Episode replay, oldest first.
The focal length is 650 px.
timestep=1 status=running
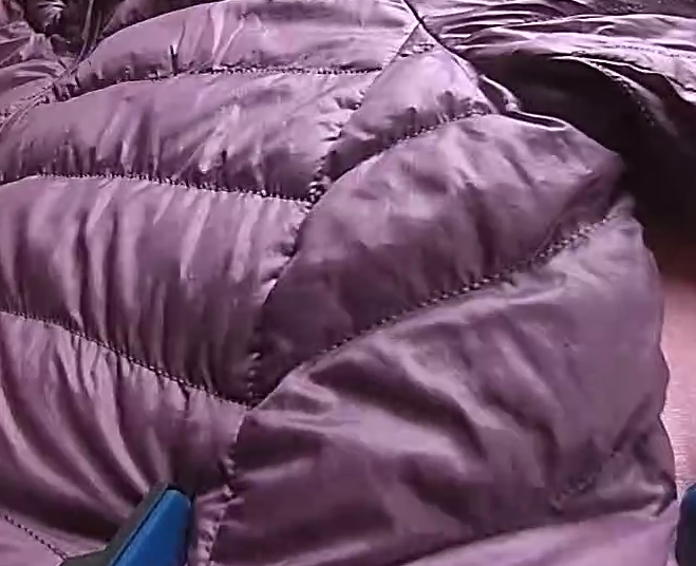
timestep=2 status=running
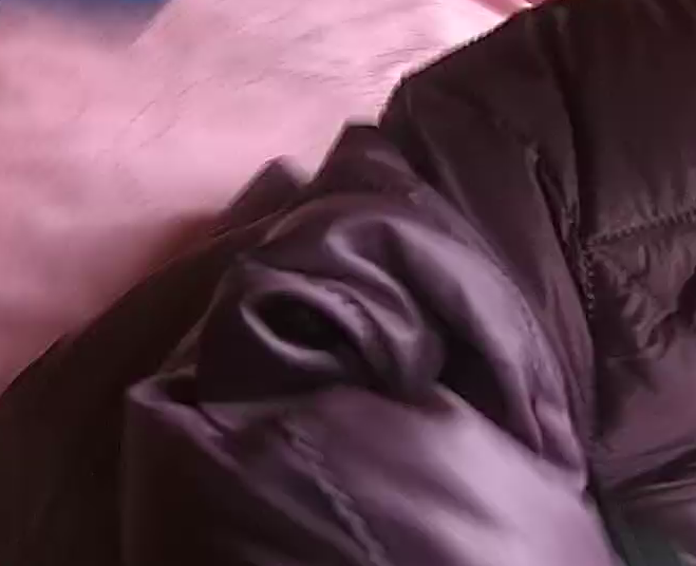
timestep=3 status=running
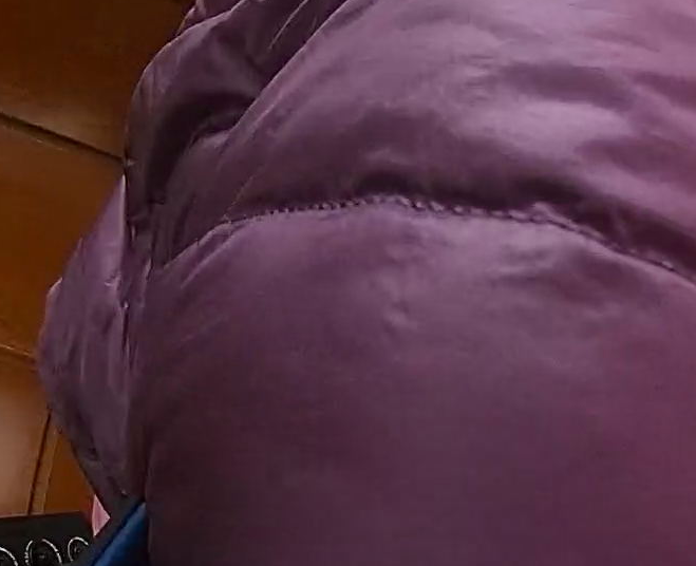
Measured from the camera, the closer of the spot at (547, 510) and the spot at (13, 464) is the spot at (547, 510).
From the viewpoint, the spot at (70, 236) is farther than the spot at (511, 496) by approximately 107.8 cm.
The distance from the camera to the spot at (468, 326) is 6.7 cm.
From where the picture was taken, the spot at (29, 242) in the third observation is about 109.9 cm away.
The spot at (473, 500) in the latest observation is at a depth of 6.3 cm.
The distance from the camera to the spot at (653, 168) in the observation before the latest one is 10.8 cm.
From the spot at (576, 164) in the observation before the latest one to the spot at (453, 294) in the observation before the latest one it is 3.8 cm.
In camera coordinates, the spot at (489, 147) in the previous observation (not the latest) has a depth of 11.2 cm.
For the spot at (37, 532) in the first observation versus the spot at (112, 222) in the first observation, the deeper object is the spot at (112, 222) in the first observation.
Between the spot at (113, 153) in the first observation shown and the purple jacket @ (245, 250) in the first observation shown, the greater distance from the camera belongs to the spot at (113, 153) in the first observation shown.
